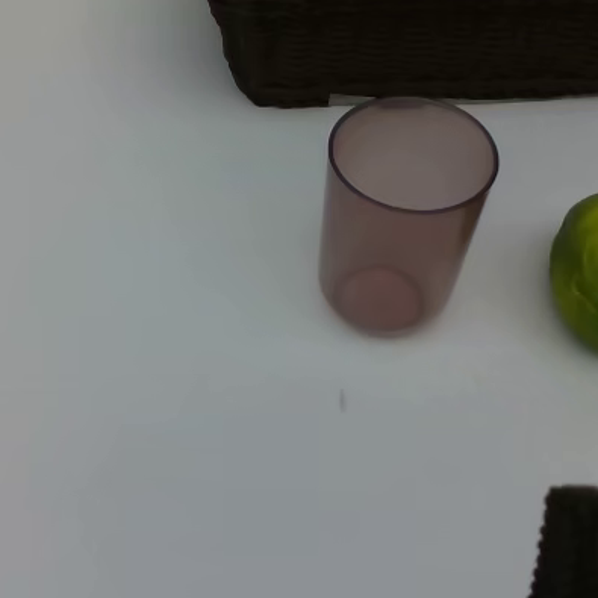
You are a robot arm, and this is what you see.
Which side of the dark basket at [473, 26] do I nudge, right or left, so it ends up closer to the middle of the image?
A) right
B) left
A
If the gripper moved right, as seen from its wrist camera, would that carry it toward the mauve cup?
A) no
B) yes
B
